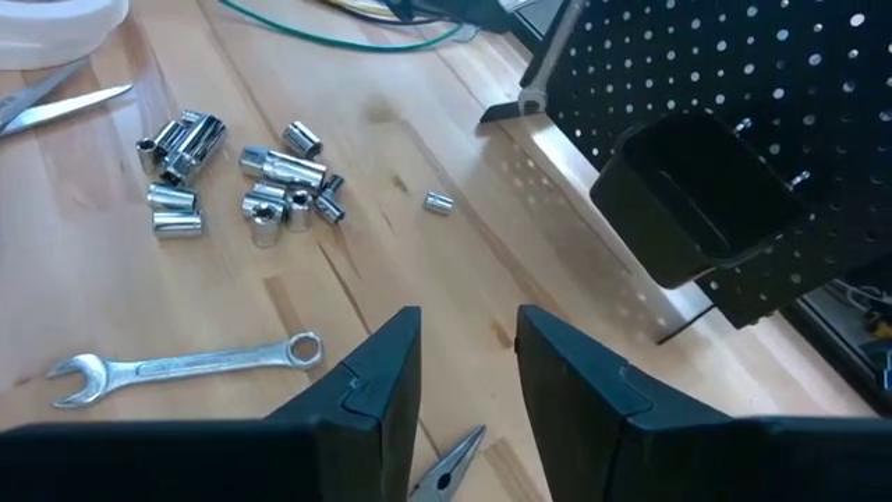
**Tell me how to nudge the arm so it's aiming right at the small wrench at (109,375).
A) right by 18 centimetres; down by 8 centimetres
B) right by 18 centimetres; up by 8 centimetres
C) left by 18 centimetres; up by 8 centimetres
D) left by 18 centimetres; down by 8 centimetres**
D)

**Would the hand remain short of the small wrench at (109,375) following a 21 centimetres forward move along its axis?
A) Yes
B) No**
B)

